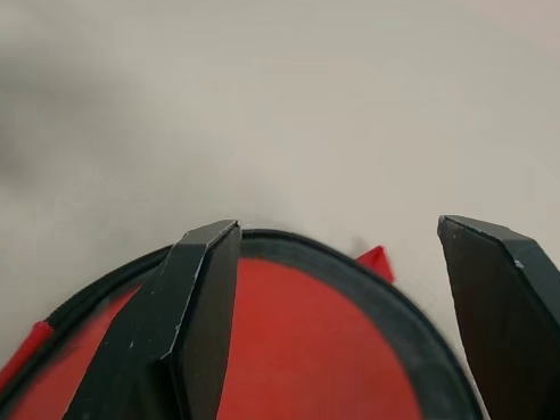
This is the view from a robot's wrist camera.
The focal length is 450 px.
**distance from camera to the spot at pixel (348, 311) (cm)? Return JSON.**
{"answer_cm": 20.6}

**distance from camera to the spot at pixel (167, 395) (cm)? Return JSON.**
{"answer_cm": 6.3}

**distance from camera to the spot at pixel (369, 310) (cm)? Return JSON.**
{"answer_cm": 20.9}

**distance from camera to the spot at pixel (59, 337) (cm)? Return JSON.**
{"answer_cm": 17.2}

**distance from camera to the spot at pixel (0, 404) (cm)? Return JSON.**
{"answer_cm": 16.1}

**distance from camera to the spot at pixel (138, 362) (cm)? Return JSON.**
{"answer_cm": 6.0}

**distance from camera to the spot at pixel (105, 372) (cm)? Return JSON.**
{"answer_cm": 6.0}

**Using depth, how far is the spot at pixel (0, 404) from the spot at pixel (105, 372) (cm)? Return JSON.**
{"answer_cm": 13.4}

